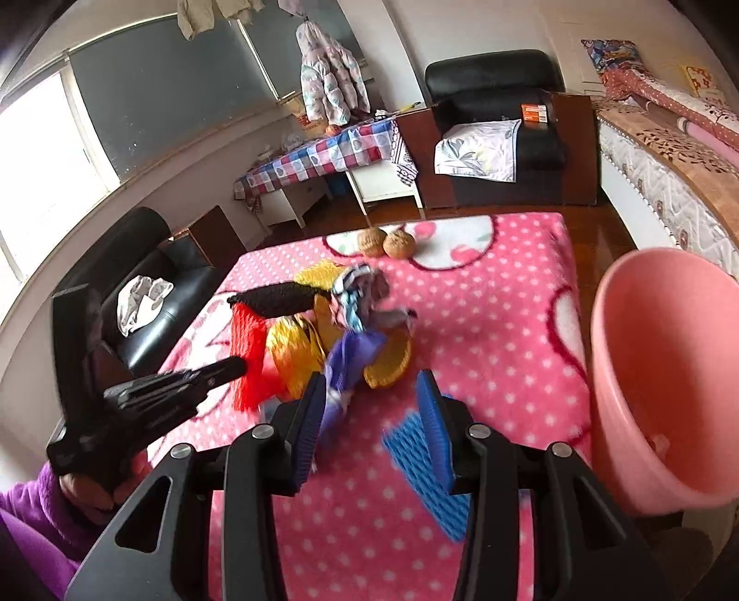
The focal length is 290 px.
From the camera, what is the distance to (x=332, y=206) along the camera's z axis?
1.97 meters

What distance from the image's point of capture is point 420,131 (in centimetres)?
109.5

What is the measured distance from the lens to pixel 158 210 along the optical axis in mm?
1283

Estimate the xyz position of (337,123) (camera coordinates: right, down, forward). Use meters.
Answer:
(-0.189, -1.041, 1.390)

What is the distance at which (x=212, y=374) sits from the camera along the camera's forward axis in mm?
183

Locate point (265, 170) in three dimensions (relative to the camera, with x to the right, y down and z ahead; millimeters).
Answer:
(-673, -859, 1585)

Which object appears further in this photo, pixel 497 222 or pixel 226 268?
pixel 226 268

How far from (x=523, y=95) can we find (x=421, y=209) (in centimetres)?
91.2

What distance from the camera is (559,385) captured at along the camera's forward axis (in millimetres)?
149

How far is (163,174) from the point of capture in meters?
1.27

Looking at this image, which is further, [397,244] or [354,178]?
[354,178]

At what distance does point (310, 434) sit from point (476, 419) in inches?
4.83

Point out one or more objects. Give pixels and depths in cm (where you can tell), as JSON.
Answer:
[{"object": "pink bin", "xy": [665, 370]}, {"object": "red foam net", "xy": [246, 351]}, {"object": "blue foam net", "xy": [410, 448]}, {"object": "black sofa", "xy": [138, 277], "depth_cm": 97.6}]

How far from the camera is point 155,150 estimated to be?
46.23 inches

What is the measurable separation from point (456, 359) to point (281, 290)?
0.16 meters

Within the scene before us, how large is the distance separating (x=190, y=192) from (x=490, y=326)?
1915mm

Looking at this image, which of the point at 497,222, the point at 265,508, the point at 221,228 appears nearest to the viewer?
the point at 265,508

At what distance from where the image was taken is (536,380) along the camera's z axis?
16.2cm
